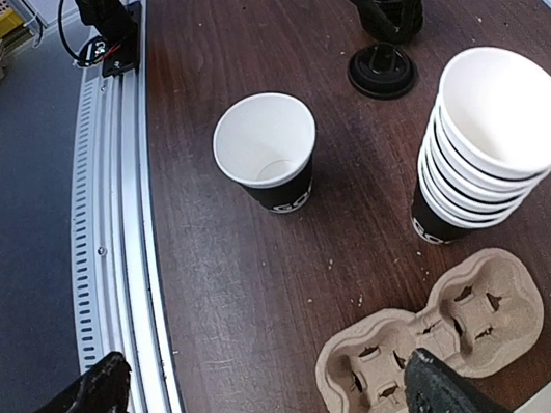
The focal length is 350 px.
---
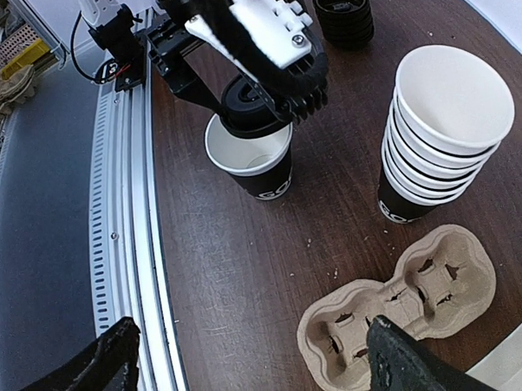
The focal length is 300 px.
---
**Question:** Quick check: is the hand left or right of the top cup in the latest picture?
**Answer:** Left

